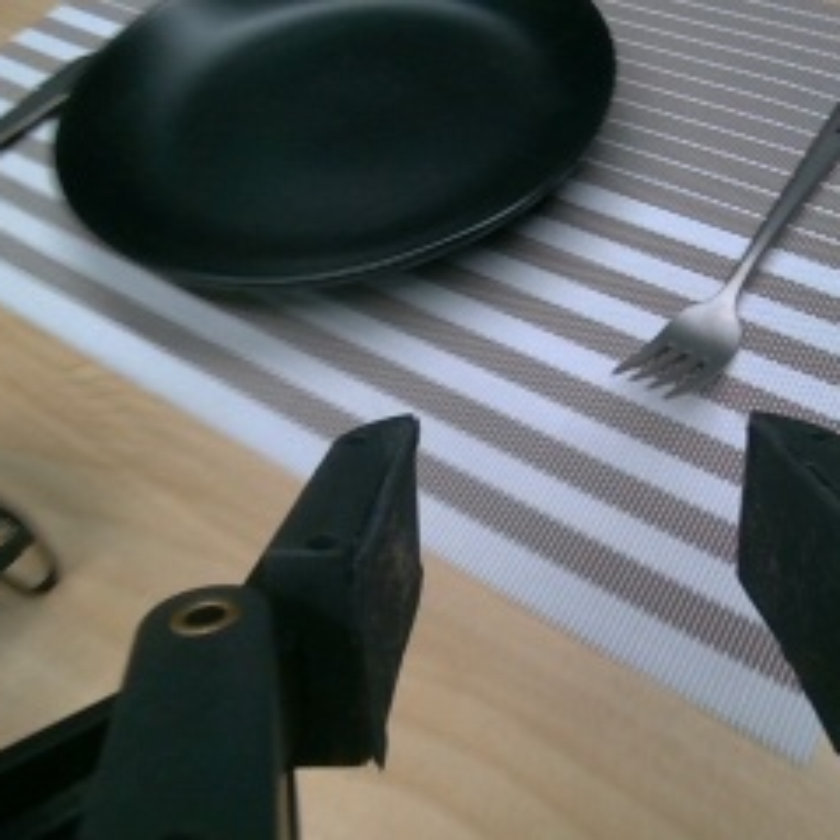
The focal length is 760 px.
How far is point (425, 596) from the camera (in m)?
0.204
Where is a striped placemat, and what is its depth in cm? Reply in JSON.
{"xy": [603, 474], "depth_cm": 21.9}
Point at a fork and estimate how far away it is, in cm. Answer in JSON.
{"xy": [761, 236], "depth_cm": 25.6}
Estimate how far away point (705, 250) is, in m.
0.261
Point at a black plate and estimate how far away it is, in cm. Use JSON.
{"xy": [327, 120], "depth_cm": 30.3}
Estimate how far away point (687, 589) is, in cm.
19.9
